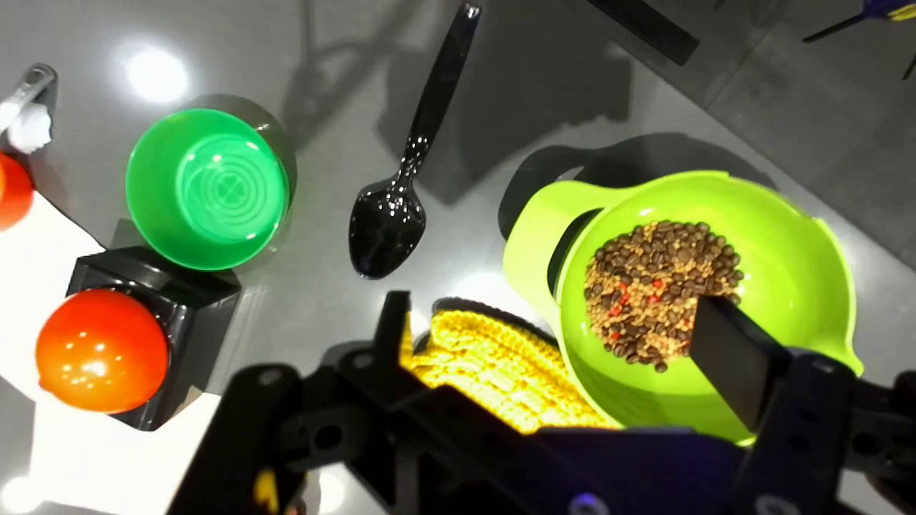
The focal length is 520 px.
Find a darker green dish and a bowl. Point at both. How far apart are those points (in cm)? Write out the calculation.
Darker green dish: at (229, 189), depth ≈ 43.5 cm
Bowl: at (793, 265), depth ≈ 39.7 cm
Difference across the image ≈ 44.7 cm
Depth difference = 43.5 − 39.7 = 3.8 cm
Straight-line distance = √(difference across the image² + depth difference²) = √(44.7² + 3.8²) = 44.9 cm
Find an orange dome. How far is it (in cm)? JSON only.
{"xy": [103, 351], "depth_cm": 34.4}
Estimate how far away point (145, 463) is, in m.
0.473
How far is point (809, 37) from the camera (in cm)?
123.6
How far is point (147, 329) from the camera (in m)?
0.362
